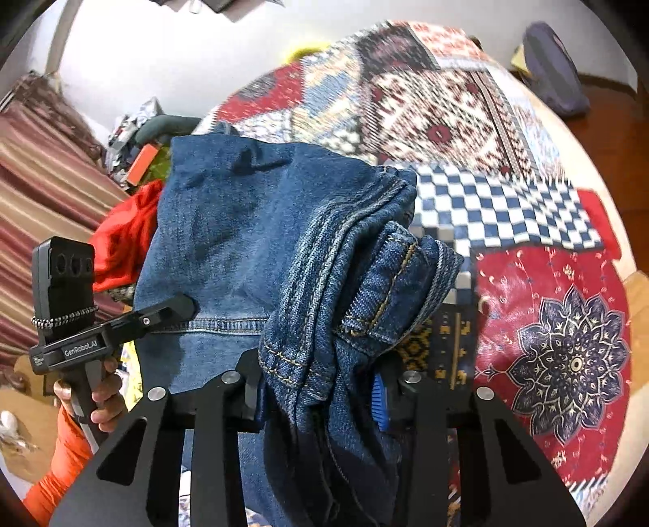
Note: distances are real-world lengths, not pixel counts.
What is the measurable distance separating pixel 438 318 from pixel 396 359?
0.386 ft

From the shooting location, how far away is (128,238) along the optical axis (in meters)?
0.327

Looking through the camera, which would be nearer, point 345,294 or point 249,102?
point 345,294

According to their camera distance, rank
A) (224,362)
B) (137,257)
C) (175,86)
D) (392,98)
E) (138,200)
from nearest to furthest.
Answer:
(224,362)
(392,98)
(137,257)
(138,200)
(175,86)

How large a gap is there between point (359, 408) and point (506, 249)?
0.185 meters

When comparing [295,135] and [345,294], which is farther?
[295,135]

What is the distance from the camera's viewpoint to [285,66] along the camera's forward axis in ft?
1.610

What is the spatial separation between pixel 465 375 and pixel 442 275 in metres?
0.129

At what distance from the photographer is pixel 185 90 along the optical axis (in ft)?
3.703

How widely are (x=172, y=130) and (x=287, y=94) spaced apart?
4.204 feet

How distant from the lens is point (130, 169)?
3.975ft

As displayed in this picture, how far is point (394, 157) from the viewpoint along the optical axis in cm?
25.7

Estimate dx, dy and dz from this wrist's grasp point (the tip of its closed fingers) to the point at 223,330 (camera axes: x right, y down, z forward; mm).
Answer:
(-60, 2, 17)

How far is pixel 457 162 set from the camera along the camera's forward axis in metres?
0.237

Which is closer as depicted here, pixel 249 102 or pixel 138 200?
pixel 138 200

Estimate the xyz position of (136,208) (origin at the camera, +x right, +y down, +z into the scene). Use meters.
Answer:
(-0.343, -0.114, 0.377)

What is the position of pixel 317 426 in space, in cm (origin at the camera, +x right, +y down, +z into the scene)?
(0.0, 5.9, 8.1)

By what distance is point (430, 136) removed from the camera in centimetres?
27.9

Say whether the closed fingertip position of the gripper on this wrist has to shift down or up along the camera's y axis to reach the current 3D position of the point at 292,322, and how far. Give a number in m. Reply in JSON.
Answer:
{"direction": "up", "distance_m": 0.019}

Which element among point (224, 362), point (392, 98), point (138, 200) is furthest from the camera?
point (138, 200)

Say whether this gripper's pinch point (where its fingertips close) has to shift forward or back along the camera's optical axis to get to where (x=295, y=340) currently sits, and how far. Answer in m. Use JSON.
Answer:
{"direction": "back", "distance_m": 0.048}

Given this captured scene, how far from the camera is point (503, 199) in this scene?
0.185 m

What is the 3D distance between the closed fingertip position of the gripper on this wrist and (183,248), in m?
0.110

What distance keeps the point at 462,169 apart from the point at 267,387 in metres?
0.264

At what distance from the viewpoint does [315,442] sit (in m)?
0.077

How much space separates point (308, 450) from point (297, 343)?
0.142 feet

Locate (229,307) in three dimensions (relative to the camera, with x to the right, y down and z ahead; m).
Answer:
(-0.055, 0.025, 0.150)
